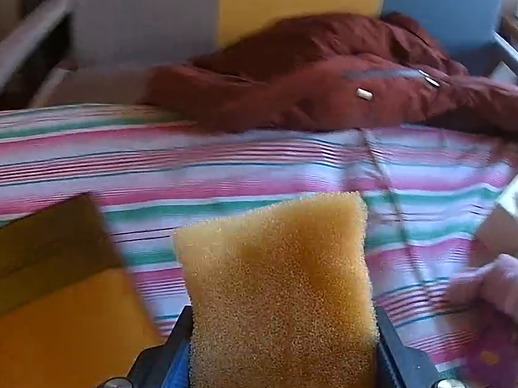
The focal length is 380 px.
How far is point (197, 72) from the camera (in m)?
0.37
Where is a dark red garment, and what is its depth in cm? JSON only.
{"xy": [296, 75], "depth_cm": 34.7}
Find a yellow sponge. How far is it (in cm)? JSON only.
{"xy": [279, 282], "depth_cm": 10.7}
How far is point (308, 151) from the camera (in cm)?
38.7
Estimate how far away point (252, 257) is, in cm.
11.0
